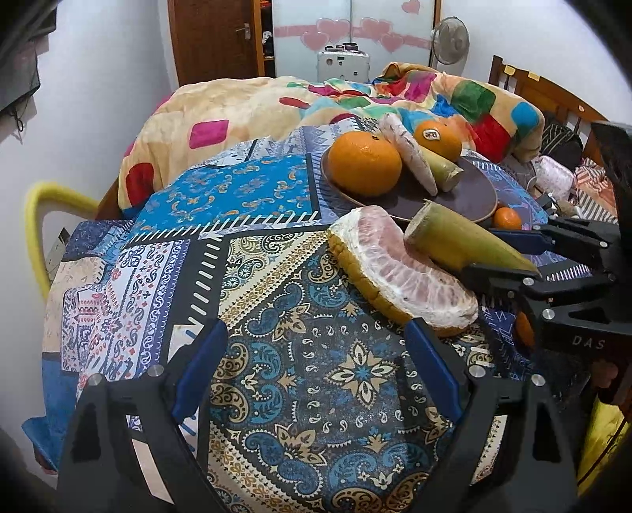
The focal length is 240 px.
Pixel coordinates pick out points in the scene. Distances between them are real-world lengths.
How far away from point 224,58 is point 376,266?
2.680 metres

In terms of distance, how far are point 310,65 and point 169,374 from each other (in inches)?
83.36

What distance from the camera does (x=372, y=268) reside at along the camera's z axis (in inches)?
5.52

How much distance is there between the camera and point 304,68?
151.8 centimetres

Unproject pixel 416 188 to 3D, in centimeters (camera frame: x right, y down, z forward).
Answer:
(10.3, -7.0, 23.2)

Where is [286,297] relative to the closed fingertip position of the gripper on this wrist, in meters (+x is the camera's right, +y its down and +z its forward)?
(-0.020, -0.007, 0.027)

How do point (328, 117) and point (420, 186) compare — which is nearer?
point (420, 186)

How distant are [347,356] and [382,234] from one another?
0.081 m

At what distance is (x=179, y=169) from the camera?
45.5 centimetres

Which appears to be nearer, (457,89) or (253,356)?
(253,356)

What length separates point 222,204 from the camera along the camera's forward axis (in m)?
0.226

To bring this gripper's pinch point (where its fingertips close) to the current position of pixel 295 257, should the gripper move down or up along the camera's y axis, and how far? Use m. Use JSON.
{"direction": "up", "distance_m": 0.033}

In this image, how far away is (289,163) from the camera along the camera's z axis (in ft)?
0.887

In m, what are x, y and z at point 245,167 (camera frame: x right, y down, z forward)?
(-0.084, -0.102, 0.264)

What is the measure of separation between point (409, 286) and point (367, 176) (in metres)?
0.098

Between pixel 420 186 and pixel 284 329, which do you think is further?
pixel 420 186

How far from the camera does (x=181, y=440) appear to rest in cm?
4.1

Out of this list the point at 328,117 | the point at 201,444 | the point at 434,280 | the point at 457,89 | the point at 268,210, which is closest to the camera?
the point at 201,444

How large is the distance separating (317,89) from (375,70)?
1299mm

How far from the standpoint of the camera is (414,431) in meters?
0.093

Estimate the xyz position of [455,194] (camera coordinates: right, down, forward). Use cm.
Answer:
(14.8, -6.4, 22.4)

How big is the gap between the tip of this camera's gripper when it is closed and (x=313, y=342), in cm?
1.8

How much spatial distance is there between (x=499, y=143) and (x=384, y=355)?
0.671 metres

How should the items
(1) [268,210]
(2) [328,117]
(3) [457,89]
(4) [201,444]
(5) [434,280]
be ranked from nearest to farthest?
(4) [201,444] → (5) [434,280] → (1) [268,210] → (2) [328,117] → (3) [457,89]

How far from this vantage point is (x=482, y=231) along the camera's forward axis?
0.430ft

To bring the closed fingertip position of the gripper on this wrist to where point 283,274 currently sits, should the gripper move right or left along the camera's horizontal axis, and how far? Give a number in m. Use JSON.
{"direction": "left", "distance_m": 0.024}

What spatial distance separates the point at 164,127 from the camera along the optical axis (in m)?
0.473
